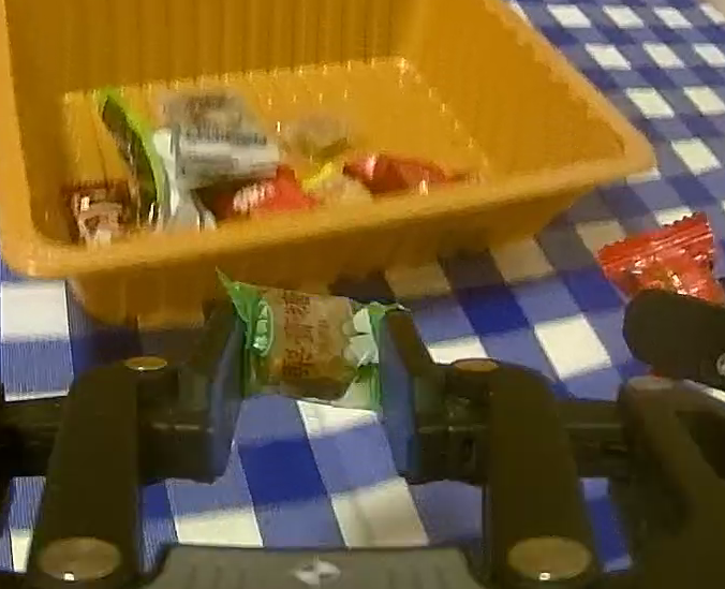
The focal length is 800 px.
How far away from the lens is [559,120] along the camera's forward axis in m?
0.379

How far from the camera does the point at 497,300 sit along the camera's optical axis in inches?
14.11

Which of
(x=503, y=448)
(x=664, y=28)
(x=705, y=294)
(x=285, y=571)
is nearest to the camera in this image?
(x=285, y=571)

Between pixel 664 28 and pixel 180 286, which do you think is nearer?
pixel 180 286

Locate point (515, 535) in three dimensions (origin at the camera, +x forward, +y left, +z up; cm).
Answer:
(7.1, -1.4, -2.3)

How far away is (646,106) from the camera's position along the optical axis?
0.499 meters

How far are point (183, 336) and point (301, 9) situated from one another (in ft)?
0.707

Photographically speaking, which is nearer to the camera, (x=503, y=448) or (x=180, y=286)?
(x=503, y=448)

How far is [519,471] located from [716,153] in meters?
0.460

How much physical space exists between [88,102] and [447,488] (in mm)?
271

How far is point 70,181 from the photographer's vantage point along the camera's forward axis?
35.4 cm

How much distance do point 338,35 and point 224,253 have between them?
0.217 meters

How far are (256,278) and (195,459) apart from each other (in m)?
0.216

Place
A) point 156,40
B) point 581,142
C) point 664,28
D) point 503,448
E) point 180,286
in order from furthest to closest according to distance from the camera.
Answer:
point 664,28, point 156,40, point 581,142, point 180,286, point 503,448

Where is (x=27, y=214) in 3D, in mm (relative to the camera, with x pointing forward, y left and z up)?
(253, 113, 24)

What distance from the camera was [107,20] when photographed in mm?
386

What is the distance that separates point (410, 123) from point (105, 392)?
36.1cm

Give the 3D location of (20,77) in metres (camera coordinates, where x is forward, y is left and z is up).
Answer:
(0.327, 0.154, 0.093)

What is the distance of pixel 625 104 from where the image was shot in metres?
0.494

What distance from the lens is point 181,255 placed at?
0.847ft

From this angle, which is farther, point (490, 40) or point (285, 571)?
point (490, 40)

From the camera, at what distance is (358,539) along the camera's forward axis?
0.889ft

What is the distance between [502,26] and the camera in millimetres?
406
